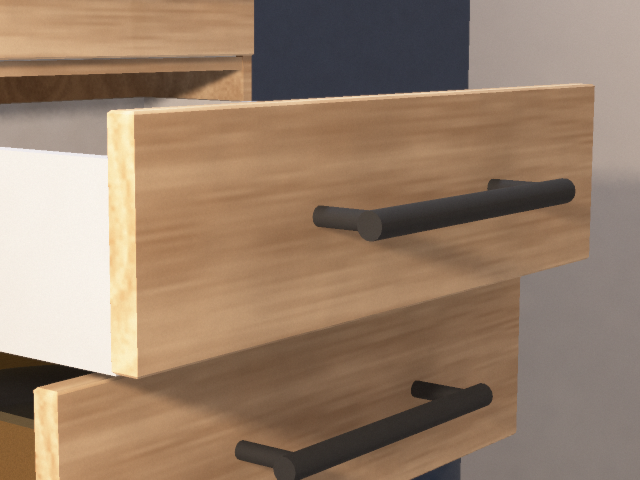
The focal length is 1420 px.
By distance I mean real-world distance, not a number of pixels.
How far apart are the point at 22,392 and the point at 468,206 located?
1.116 feet

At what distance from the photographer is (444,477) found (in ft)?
12.77

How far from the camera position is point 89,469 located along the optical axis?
1.623 feet

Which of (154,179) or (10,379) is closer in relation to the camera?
(154,179)

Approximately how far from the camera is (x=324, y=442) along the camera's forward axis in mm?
552

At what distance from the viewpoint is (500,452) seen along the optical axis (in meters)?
1.36

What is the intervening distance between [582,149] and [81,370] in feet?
1.03

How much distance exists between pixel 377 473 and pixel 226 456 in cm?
10.8

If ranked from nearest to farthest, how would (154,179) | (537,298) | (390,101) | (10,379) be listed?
(154,179) < (390,101) < (10,379) < (537,298)

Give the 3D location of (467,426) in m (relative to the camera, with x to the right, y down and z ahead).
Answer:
(0.073, 0.092, 0.697)

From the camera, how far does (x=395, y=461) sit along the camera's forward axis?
0.65 meters

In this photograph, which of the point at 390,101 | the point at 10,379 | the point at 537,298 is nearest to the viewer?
the point at 390,101

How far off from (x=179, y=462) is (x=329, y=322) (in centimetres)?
7.7

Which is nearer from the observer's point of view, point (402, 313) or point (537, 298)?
point (402, 313)

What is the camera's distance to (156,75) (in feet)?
2.86

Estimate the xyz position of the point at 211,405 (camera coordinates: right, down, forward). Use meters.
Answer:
(-0.042, 0.063, 0.543)

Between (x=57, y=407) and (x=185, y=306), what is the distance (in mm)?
57

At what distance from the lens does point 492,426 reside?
717 mm

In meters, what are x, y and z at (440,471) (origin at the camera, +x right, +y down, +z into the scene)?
(0.336, 0.645, 3.945)

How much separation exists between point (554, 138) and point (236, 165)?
0.23m

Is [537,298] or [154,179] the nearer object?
[154,179]

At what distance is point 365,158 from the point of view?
21.35 inches

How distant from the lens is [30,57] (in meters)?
0.69
